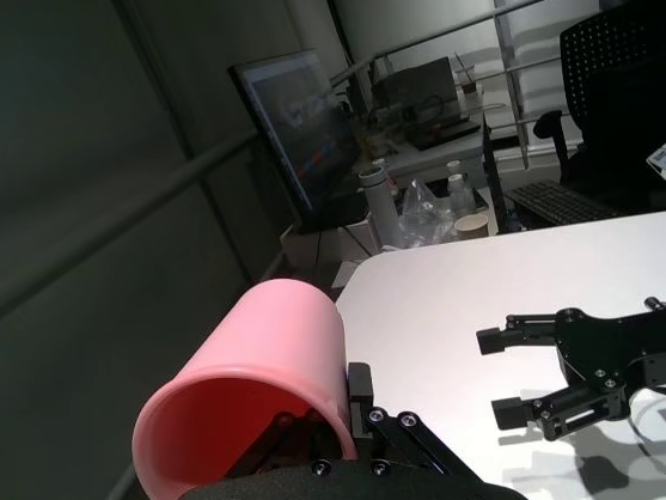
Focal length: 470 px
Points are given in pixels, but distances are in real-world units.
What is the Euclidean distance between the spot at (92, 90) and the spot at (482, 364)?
approximately 1016 millimetres

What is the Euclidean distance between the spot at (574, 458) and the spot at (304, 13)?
approximately 2704 millimetres

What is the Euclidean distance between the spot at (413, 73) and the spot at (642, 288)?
approximately 1845 millimetres

